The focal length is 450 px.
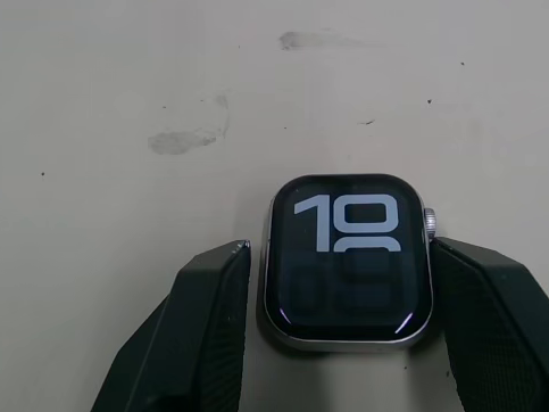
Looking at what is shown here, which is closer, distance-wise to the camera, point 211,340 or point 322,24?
point 211,340

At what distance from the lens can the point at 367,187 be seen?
0.101 meters

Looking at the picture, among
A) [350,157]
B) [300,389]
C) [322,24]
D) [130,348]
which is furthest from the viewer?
[322,24]

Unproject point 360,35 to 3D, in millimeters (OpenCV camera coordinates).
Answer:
(27, -54, 141)

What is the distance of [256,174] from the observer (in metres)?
0.115

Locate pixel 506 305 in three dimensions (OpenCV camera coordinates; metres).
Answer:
(0.035, 0.015, 0.065)

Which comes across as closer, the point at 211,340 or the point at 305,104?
the point at 211,340

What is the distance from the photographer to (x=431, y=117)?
0.122m

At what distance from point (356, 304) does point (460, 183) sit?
0.045 metres

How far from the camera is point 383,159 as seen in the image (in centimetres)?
11.5

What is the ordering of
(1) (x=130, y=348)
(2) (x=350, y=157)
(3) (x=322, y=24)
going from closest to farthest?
1. (1) (x=130, y=348)
2. (2) (x=350, y=157)
3. (3) (x=322, y=24)

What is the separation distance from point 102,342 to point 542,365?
0.080 metres

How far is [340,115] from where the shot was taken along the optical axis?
0.124 metres

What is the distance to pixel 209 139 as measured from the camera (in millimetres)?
122

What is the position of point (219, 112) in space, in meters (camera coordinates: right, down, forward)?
(-0.015, -0.026, 0.127)

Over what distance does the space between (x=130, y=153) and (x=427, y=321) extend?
0.085 meters

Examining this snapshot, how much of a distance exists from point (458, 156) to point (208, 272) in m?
0.074

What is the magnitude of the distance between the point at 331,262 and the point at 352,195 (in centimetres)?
1.7

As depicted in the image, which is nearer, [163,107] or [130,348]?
[130,348]

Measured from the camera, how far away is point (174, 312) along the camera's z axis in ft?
0.221

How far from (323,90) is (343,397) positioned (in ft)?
0.271

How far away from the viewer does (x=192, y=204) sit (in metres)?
0.111

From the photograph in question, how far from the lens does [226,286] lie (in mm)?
75
